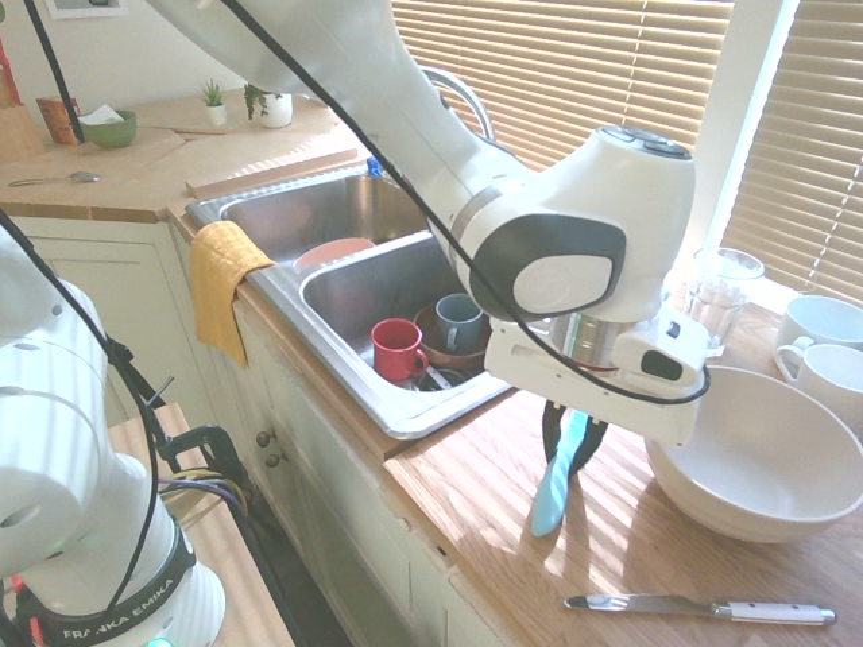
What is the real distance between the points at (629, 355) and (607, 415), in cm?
8.9
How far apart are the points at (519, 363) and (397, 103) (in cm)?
26.0
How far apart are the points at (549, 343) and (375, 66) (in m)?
0.269
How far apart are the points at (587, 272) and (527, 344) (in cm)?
15.4
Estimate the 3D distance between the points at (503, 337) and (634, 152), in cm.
21.3
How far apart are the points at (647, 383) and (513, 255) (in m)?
0.182
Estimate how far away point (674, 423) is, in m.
0.449
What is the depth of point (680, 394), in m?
0.423
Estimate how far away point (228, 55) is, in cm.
24.7
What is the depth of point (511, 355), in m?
0.508
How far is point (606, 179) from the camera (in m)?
0.345
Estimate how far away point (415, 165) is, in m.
0.413
